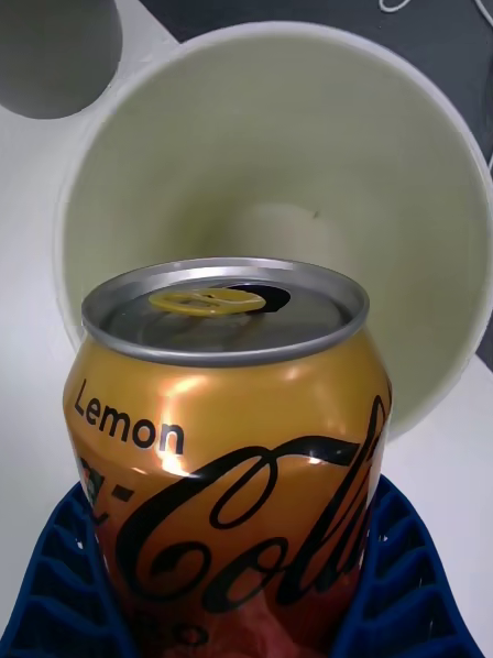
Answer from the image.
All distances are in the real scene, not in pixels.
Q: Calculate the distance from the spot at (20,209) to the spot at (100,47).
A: roughly 180 mm
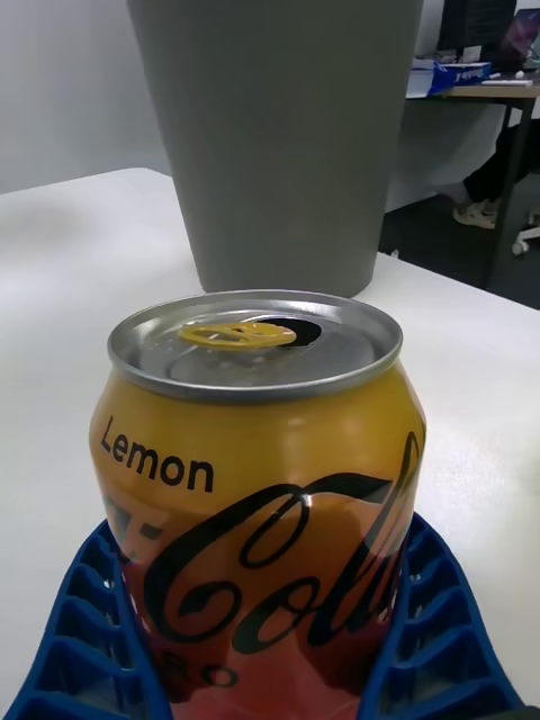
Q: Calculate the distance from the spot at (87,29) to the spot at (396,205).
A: roughly 1897 mm
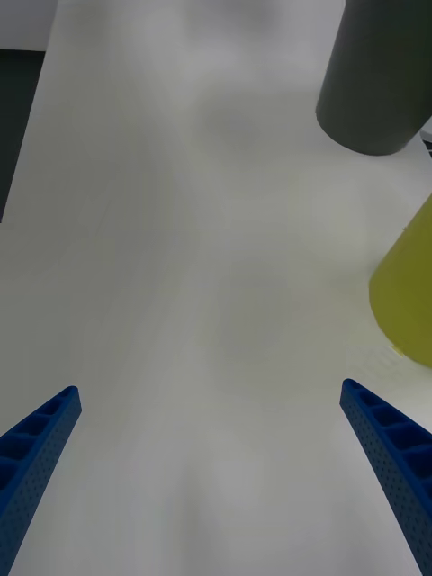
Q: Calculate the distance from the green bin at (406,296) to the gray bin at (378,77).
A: roughly 295 mm
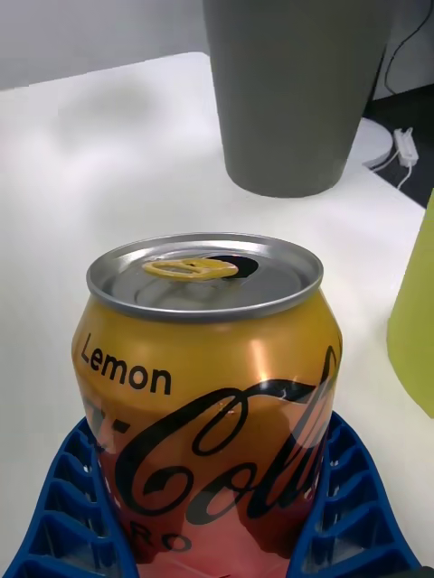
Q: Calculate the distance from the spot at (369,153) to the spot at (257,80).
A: roughly 1830 mm
